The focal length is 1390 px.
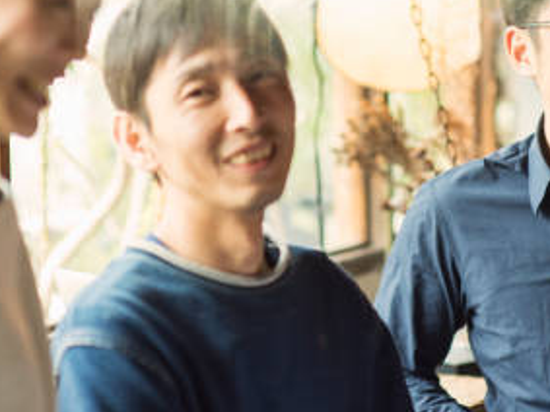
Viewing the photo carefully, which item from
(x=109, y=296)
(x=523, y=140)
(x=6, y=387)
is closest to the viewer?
(x=6, y=387)

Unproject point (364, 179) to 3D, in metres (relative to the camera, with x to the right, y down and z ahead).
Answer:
(0.11, -0.03, 1.64)

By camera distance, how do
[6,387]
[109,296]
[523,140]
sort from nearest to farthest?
[6,387], [109,296], [523,140]

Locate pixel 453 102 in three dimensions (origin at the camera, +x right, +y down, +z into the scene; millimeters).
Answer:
(230, -133, 1774)

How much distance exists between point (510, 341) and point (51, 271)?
60 cm

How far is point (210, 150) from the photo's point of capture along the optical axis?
1.08m

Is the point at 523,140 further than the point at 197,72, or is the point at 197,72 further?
the point at 523,140

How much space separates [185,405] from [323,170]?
54cm

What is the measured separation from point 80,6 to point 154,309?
0.24m

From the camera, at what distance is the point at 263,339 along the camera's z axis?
1109 millimetres

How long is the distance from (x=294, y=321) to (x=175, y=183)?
0.15 metres

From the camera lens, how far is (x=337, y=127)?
5.20 feet

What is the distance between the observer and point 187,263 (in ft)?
3.58

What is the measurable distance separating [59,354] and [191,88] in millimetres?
223

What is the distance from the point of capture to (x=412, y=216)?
1551 mm

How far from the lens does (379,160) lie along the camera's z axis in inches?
65.6

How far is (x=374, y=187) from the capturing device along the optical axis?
166cm

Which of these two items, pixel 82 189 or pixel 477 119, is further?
pixel 477 119

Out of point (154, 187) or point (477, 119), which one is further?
point (477, 119)

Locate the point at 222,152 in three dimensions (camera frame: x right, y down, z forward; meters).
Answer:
(-0.04, -0.04, 1.08)

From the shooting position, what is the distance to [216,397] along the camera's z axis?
109 centimetres

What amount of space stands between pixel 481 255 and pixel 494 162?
109 mm

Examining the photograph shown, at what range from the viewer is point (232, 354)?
43.0 inches
